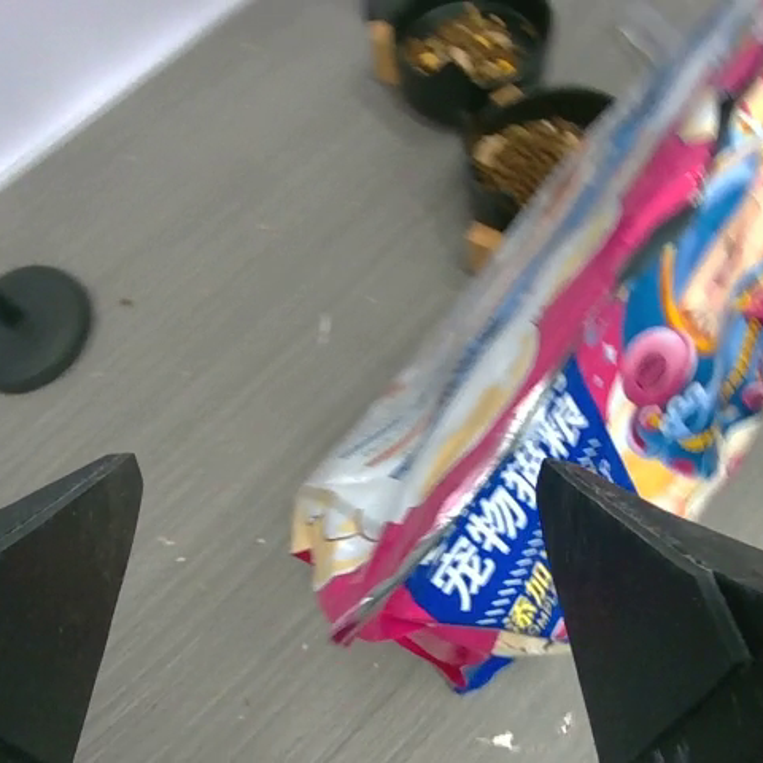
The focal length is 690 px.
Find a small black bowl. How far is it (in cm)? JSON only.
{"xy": [444, 94], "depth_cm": 54.5}
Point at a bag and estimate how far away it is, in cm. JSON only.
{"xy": [603, 358], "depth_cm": 24.9}
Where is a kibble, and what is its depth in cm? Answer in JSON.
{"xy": [518, 154], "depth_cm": 50.6}
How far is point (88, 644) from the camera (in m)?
0.120
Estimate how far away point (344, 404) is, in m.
0.487
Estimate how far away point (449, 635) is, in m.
0.239
